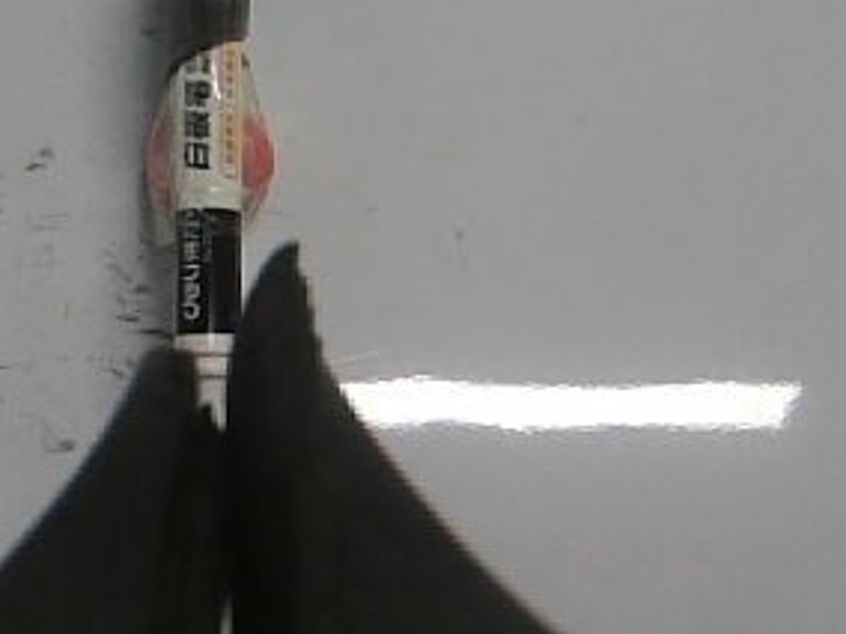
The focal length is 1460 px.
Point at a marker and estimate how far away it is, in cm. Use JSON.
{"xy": [212, 156], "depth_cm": 31.0}
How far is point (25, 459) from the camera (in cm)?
33.3
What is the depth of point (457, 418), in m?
0.34
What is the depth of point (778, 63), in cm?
36.0
